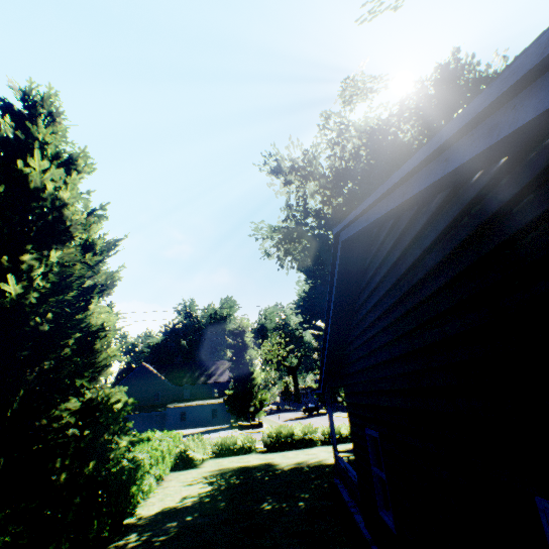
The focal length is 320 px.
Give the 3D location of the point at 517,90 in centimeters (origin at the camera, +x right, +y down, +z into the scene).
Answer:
(97, -73, 136)

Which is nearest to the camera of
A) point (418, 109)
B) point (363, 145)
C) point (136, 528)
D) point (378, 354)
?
point (378, 354)

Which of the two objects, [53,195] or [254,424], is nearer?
[53,195]

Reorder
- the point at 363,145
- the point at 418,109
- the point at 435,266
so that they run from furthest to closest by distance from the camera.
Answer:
1. the point at 363,145
2. the point at 418,109
3. the point at 435,266

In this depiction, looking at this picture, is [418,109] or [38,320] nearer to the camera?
[38,320]

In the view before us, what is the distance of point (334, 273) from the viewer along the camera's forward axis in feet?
19.1

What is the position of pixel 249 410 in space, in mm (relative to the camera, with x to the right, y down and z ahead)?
(-3499, 19567, 45145)

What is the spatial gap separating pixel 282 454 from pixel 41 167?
1919 cm

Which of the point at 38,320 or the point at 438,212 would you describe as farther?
the point at 38,320

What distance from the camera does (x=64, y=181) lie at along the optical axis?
9615mm

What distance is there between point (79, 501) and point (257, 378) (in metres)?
43.5

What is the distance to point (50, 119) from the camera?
11.2 meters

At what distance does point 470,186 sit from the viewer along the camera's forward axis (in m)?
2.60

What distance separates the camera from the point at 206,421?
50061 millimetres

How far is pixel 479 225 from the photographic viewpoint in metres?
2.52

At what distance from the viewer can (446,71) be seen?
19.4 metres

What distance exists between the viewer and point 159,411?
49.6 meters

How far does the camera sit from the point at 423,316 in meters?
3.61

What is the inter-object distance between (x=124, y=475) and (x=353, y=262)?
9.68 meters

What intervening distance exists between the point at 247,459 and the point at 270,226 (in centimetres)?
1536

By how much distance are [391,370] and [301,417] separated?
2010 inches

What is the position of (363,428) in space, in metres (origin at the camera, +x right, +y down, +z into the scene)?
(1.97, 3.40, 6.96)

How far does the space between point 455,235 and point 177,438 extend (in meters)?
21.4
